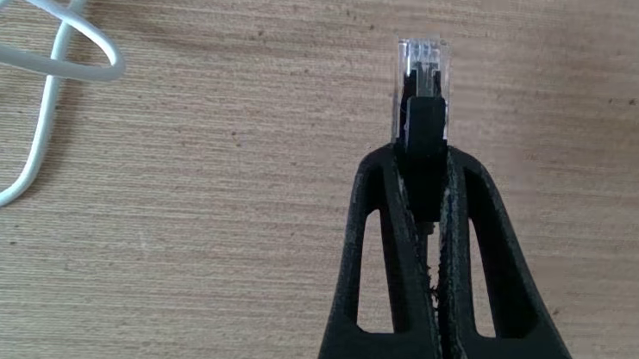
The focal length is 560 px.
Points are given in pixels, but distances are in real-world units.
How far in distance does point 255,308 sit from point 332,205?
34 millimetres

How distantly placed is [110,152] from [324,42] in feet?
0.20

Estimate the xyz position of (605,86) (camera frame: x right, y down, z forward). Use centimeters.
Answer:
(7.9, -2.6, 14.5)

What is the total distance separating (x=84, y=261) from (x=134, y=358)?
29 millimetres

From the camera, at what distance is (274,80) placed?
0.14 m

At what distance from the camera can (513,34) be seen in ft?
0.47

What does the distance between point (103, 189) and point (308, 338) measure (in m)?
0.07

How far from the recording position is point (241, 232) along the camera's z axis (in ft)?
0.48

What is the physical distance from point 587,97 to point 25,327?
0.16 metres

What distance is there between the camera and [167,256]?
14.8cm

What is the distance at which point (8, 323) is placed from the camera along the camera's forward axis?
0.15 metres

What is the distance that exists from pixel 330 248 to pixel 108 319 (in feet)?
0.20

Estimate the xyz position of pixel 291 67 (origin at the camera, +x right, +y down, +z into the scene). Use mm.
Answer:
(-7, -29, 145)

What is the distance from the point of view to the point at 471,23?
0.14 meters

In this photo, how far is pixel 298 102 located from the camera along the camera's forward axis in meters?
0.14

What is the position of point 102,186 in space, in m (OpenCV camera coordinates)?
(-0.055, 0.002, 0.147)

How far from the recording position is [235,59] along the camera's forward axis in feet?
0.47

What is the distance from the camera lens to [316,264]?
14.7 cm
